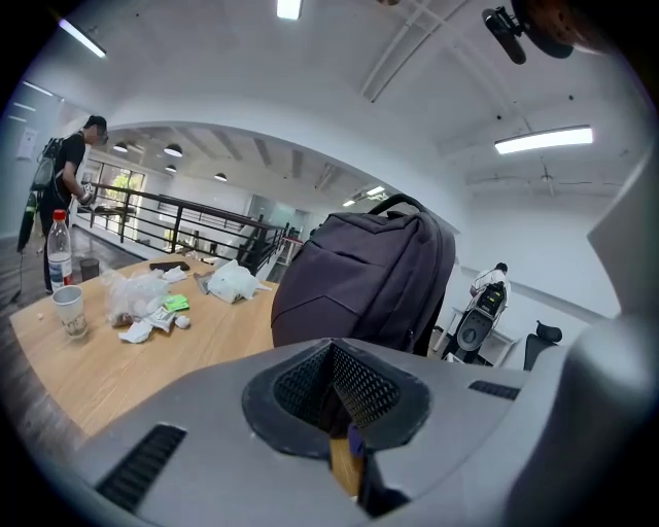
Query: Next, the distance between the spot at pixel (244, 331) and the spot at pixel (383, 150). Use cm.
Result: 273 cm
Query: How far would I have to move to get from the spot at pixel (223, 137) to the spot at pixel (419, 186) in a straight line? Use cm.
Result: 476 cm
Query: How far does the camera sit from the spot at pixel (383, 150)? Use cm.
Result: 201 cm
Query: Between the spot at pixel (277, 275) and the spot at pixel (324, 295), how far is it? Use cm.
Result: 320 cm
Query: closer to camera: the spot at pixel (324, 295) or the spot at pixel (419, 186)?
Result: the spot at pixel (324, 295)
